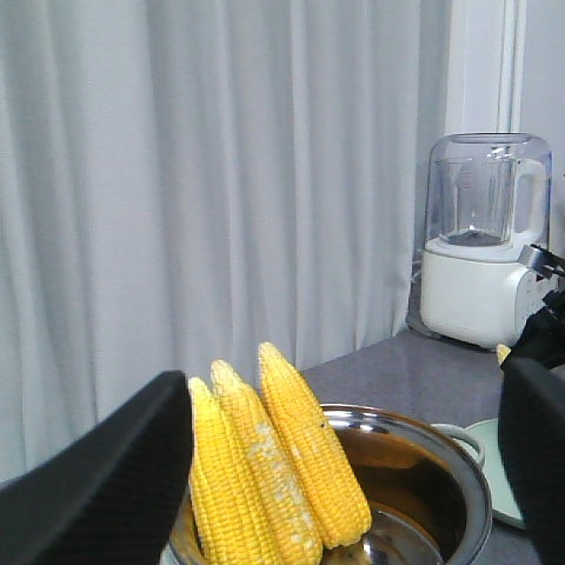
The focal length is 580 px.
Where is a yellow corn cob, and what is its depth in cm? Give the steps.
Pixel: (340, 509)
Edge pixels: (269, 343), (353, 541)
Size in pixels = sqrt((353 - 269)**2 + (541 - 343)**2) = 215 px
True size ~ 18.1 cm
Distance from the camera = focal length * true size / size in pixels = 580 * 18.1 / 215 = 48.8 cm
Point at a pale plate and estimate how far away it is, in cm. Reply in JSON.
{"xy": [500, 497], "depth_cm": 62.2}
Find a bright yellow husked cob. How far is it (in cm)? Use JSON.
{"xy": [236, 534], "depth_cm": 41.0}
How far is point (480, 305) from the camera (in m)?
0.972
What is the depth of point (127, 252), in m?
0.712
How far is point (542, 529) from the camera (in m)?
0.102
